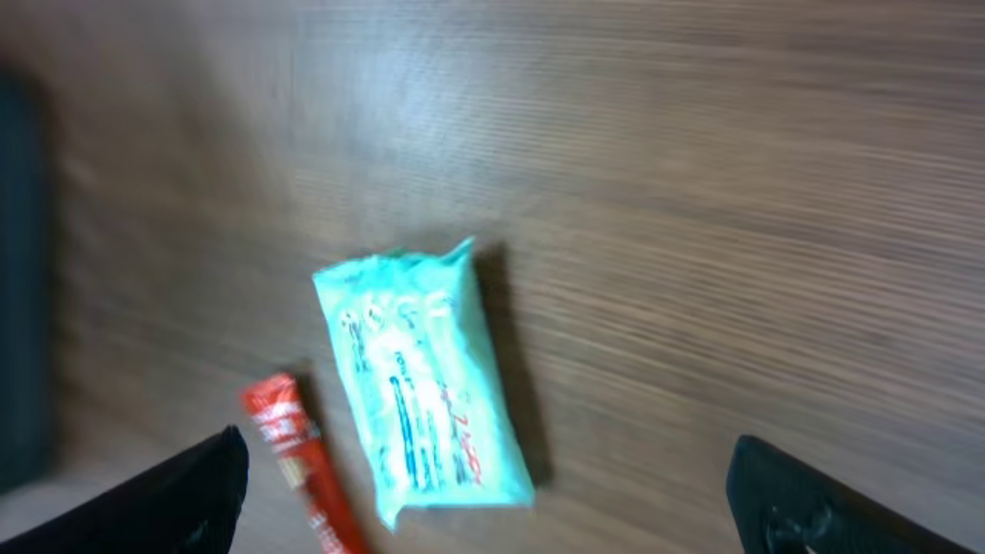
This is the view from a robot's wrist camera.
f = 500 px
**Which is in closer range of the fingertips, the red stick sachet at (271, 399) or the packet at (402, 307)?
1: the packet
2: the red stick sachet**
1: the packet

